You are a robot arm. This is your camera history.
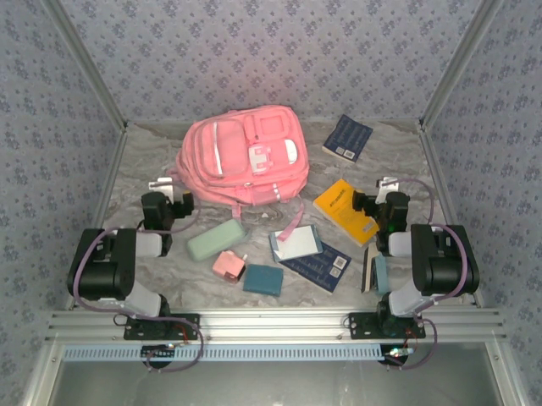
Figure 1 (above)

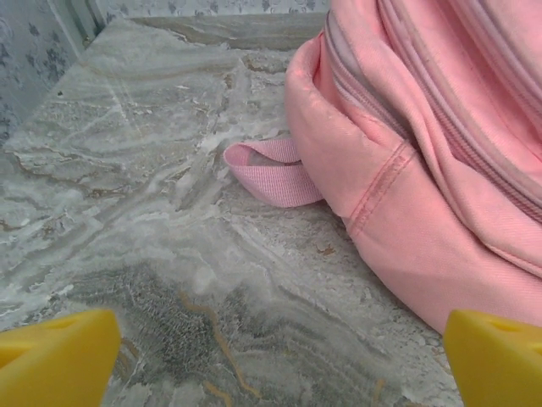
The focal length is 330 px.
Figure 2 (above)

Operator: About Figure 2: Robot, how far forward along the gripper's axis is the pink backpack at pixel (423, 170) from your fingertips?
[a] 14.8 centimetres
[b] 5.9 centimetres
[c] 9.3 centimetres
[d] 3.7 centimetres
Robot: b
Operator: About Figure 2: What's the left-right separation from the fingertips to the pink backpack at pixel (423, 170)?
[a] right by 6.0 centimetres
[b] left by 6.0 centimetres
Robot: a
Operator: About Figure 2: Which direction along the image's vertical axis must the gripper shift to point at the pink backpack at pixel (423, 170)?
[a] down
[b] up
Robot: b
